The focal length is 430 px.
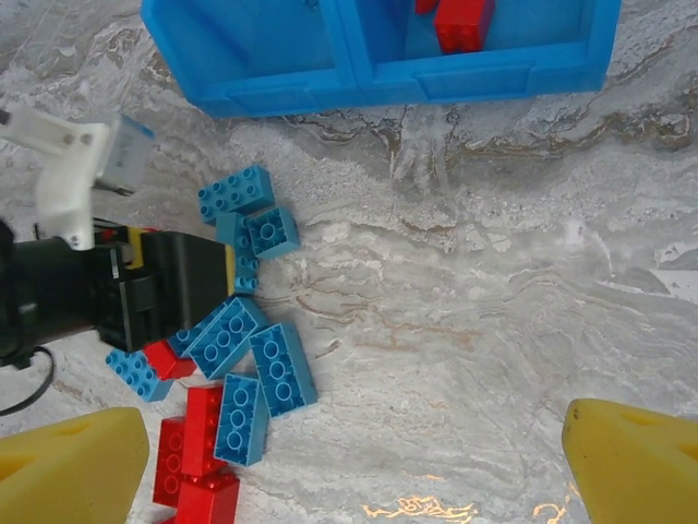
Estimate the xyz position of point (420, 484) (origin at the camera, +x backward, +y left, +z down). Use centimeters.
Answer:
(-28.6, -4.7, 15.0)

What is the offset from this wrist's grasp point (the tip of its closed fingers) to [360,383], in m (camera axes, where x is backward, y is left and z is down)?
(-0.220, -0.006, 0.054)

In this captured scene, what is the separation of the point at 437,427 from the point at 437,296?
8.9 centimetres

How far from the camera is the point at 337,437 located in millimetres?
313

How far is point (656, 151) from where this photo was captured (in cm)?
26.7

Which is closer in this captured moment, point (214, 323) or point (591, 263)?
point (591, 263)

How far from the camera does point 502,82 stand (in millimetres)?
270

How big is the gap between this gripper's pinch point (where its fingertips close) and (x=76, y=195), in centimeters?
20.6

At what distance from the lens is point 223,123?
15.97 inches

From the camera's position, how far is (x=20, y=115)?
0.719 ft

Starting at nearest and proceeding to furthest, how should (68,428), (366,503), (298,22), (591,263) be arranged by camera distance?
1. (68,428)
2. (591,263)
3. (366,503)
4. (298,22)

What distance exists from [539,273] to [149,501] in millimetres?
368

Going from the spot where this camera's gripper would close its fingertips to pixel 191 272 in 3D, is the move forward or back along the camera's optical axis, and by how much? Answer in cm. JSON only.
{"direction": "forward", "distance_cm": 16.2}

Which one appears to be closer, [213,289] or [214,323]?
[213,289]

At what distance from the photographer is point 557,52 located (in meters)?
0.244

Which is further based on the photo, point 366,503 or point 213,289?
point 366,503

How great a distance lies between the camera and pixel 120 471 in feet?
0.277

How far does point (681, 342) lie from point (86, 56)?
2.106 ft

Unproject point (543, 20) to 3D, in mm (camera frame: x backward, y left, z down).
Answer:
(-304, -139, -175)

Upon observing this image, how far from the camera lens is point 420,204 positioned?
1.048 ft

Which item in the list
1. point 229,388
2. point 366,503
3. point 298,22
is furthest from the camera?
point 298,22

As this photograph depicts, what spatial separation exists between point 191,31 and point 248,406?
297 millimetres

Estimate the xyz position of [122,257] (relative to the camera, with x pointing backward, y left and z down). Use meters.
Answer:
(-0.229, 0.123, -0.003)

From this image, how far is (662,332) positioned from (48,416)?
1.754ft

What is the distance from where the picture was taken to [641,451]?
0.229 feet

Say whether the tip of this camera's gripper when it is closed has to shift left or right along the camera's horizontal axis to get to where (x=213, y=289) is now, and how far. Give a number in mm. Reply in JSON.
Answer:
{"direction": "left", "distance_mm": 89}

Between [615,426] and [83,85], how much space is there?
0.604m
